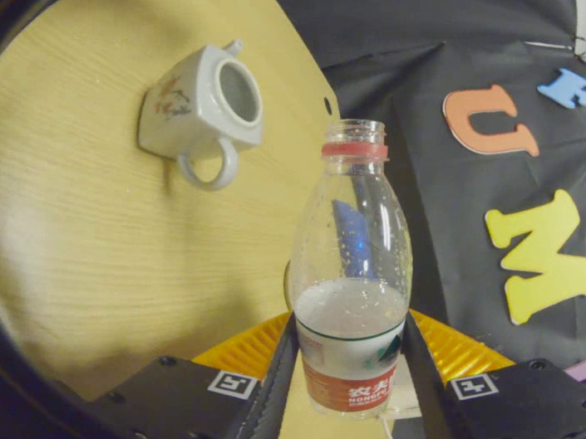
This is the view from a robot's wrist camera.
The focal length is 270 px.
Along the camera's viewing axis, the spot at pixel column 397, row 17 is 59.4cm out.
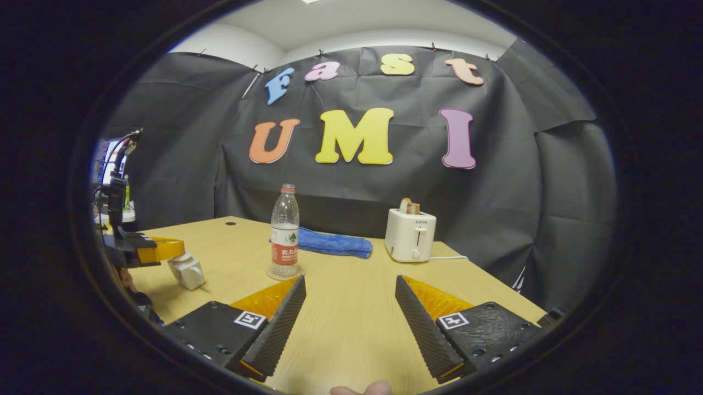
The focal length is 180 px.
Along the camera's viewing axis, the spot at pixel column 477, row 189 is 56.6cm out.
